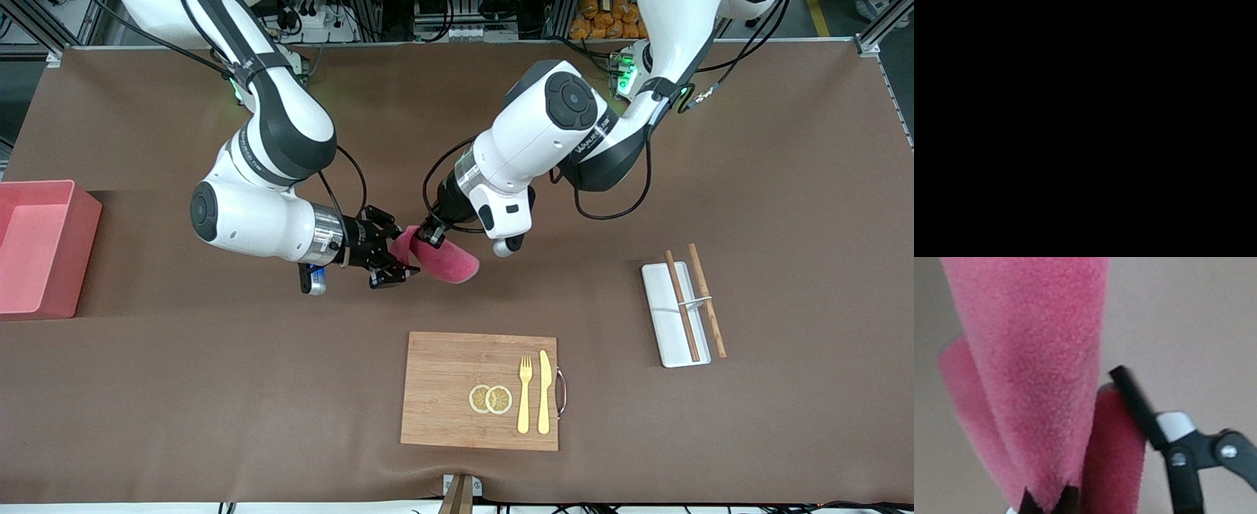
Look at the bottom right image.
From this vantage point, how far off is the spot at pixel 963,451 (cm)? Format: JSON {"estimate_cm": 58.6}
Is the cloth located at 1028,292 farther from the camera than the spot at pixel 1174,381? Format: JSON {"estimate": false}
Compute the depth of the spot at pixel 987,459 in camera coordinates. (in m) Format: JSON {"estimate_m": 0.162}
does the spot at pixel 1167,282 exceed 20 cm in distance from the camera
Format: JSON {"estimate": true}
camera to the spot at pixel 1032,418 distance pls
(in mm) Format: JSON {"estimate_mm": 141}
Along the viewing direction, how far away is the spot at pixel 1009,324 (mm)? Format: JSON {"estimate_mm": 136}
